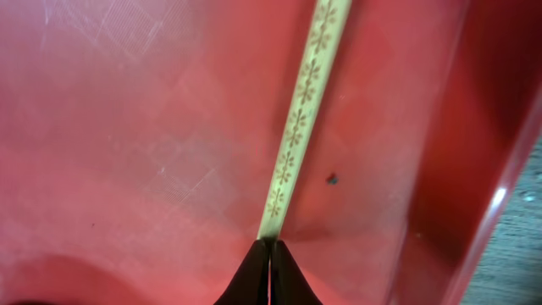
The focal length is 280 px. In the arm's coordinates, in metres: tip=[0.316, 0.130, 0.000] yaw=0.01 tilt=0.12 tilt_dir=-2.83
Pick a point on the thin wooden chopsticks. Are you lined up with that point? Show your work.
Thin wooden chopsticks: at (295, 127)
Going straight down, the gripper lands at: (270, 237)
Gap right in the image: about 0.007 m
Gap up in the image: about 0.044 m
Image right, in the arm's axes = (cos(yaw), sin(yaw)) = (cos(0.01), sin(0.01)) = (1.000, 0.010)
Image up, in the arm's axes = (-sin(yaw), cos(yaw)) = (-0.010, 1.000)
Move = gap right * image right + gap up * image up = 0.007 * (1.000, 0.010) + 0.044 * (-0.010, 1.000) = (0.007, 0.044) m
Target = tip + move = (0.316, 0.130) + (0.007, 0.044) = (0.323, 0.174) m
Length of the move = sqrt(0.007^2 + 0.044^2) = 0.045 m
Lined up (within 0.02 m)? 0.045 >= 0.02, so no
